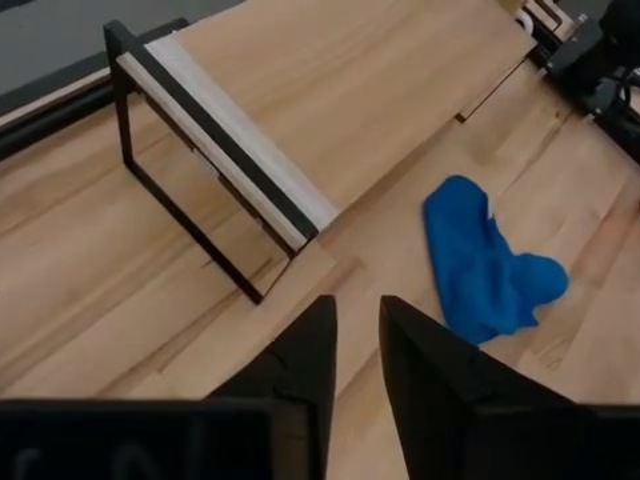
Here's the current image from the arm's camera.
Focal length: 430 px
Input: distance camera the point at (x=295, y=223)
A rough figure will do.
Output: 11 in
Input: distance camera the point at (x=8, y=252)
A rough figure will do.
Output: 15 in
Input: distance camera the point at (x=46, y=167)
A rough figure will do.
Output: 17 in
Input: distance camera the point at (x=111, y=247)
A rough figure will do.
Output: 16 in
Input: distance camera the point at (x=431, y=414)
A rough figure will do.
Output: 3 in
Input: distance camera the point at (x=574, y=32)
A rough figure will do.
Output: 28 in
